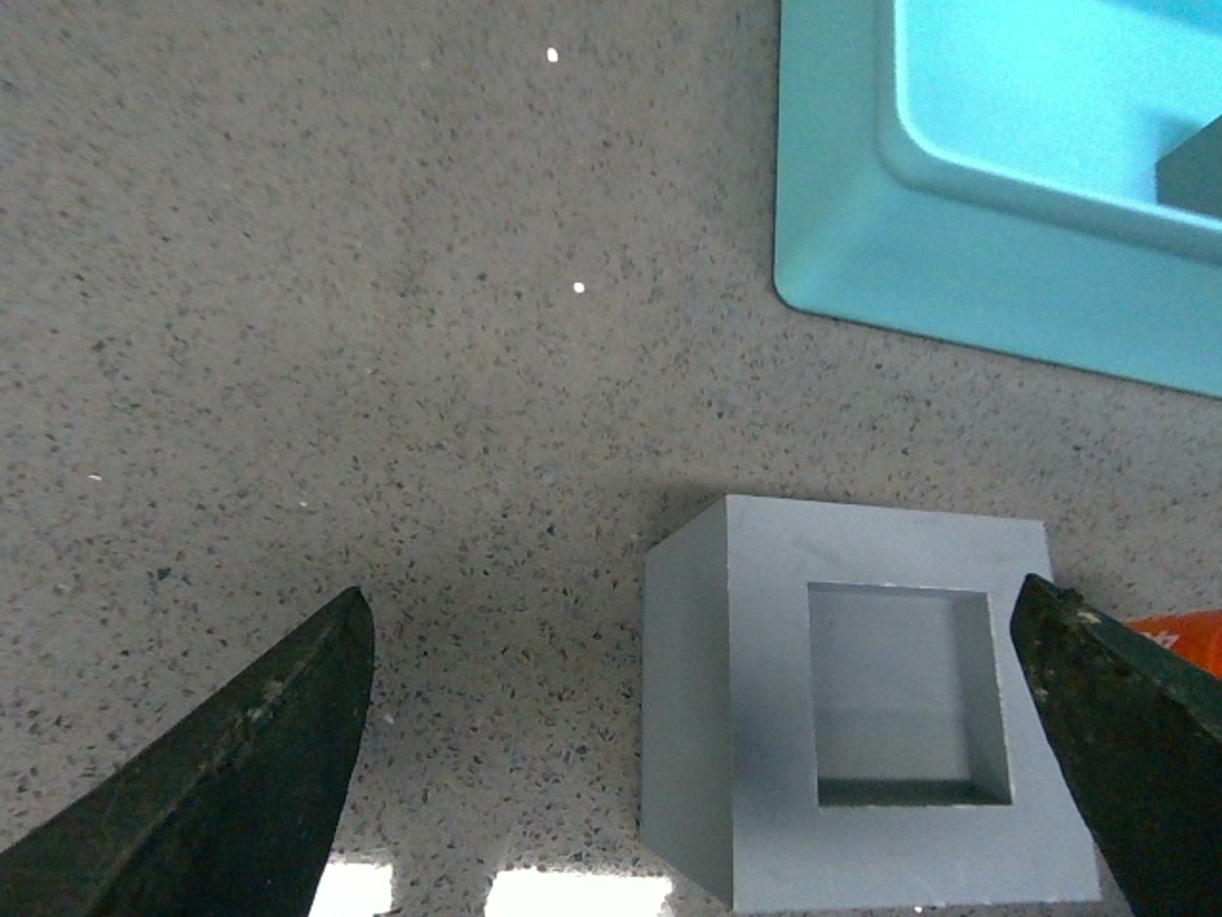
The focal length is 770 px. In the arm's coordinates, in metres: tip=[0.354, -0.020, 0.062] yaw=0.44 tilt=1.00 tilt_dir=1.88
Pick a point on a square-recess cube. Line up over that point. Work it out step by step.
Square-recess cube: at (766, 763)
Going straight down, the gripper lands at: (536, 743)
Error right in the picture: about 0.040 m
Error up in the picture: about -0.011 m
Picture right, in the arm's axes = (cos(yaw), sin(yaw)) = (cos(0.44), sin(0.44)) = (0.905, 0.426)
Picture up, in the arm's axes = (-sin(yaw), cos(yaw)) = (-0.426, 0.905)
Move = error right * picture right + error up * picture up = 0.040 * (0.905, 0.426) + (-0.011) * (-0.426, 0.905) = (0.041, 0.007) m
Goal = tip + move = (0.354, -0.020) + (0.041, 0.007) = (0.395, -0.013) m
Distance to move = sqrt(0.041^2 + 0.007^2) = 0.042 m
Lined up already (within 0.02 m)? 0.042 >= 0.02, so no
